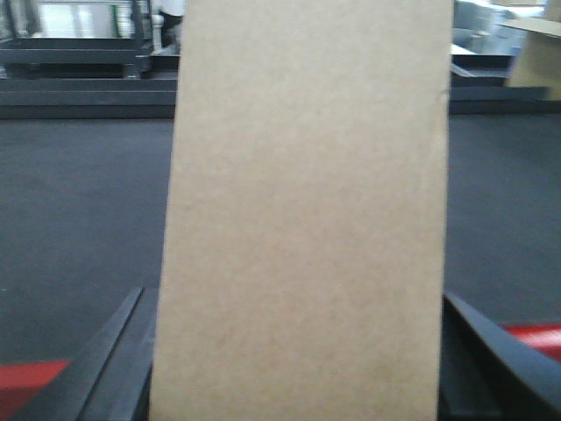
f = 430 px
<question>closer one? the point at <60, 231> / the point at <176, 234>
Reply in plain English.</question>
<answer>The point at <176, 234> is closer.</answer>
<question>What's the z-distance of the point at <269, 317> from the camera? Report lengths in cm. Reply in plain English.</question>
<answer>Maybe 7.8 centimeters.</answer>
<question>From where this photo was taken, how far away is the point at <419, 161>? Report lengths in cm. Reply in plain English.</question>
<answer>Looks like 8.0 centimeters.</answer>
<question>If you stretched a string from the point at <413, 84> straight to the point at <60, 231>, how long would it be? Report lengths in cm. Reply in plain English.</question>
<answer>~72.2 centimeters</answer>
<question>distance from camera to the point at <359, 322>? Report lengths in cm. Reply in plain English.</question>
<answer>The camera is 7.8 centimeters from the point at <359, 322>.</answer>
